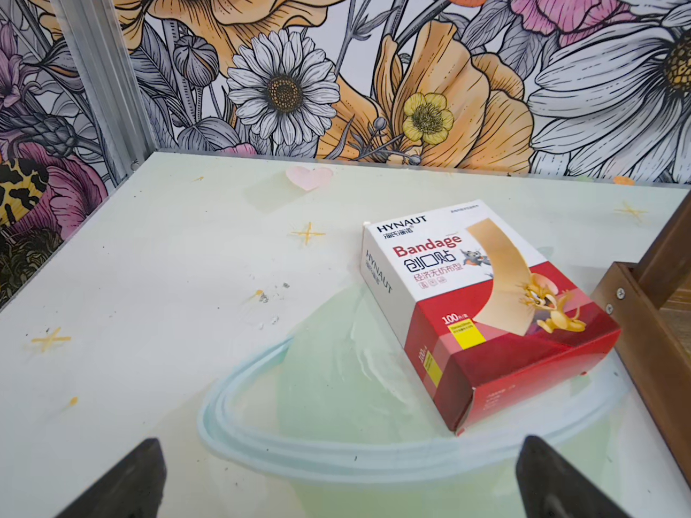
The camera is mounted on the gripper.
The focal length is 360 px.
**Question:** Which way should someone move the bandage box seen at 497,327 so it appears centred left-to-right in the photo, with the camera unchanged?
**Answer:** Left

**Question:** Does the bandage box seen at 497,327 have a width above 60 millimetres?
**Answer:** Yep

